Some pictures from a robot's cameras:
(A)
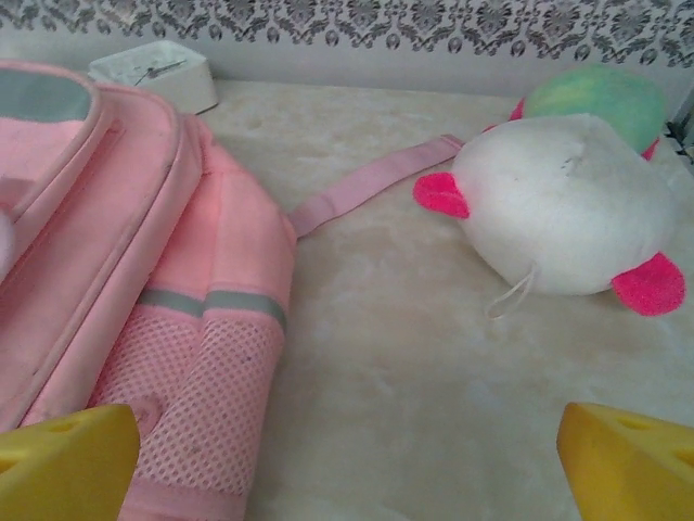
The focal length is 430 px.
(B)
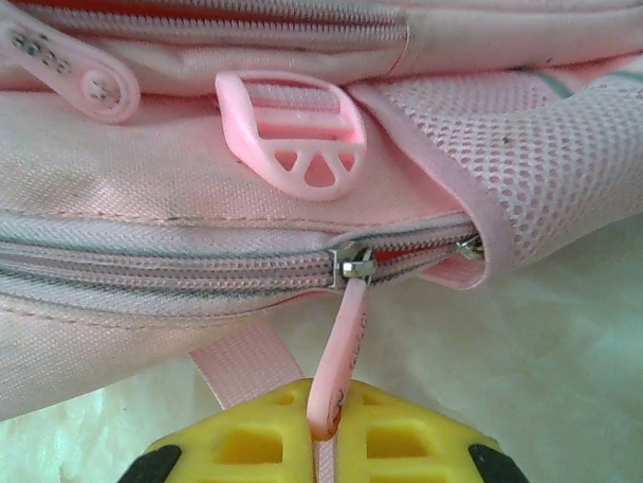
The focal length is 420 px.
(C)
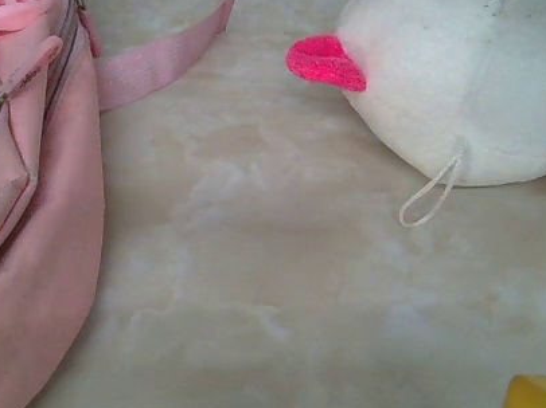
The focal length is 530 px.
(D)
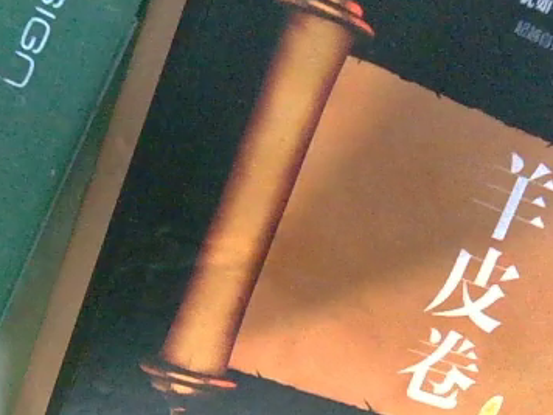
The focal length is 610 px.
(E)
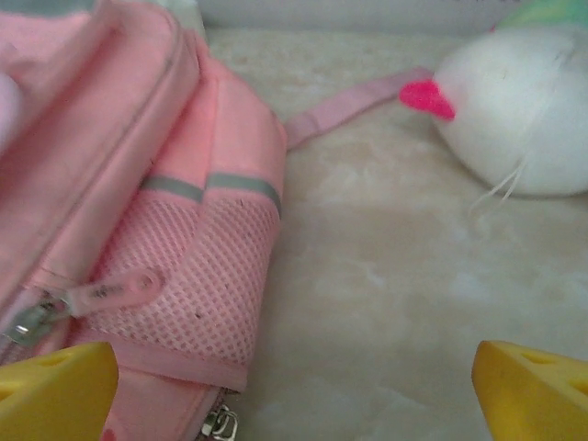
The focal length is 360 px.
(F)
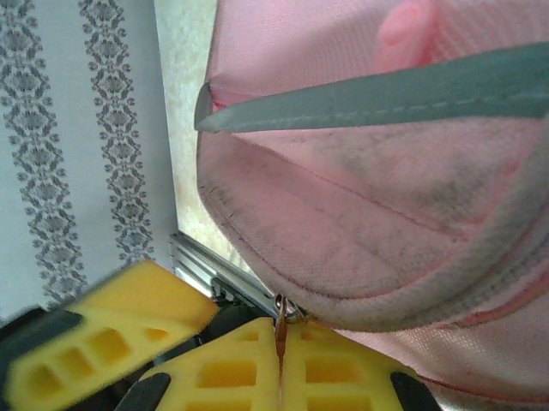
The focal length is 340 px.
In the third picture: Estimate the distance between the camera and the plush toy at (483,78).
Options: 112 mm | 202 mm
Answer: 202 mm
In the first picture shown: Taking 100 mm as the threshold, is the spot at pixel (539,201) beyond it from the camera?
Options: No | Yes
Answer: Yes
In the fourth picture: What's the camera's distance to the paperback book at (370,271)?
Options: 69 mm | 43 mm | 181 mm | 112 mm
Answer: 112 mm
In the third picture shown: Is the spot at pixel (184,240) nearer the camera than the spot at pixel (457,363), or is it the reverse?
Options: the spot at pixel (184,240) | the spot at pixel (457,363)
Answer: the spot at pixel (457,363)
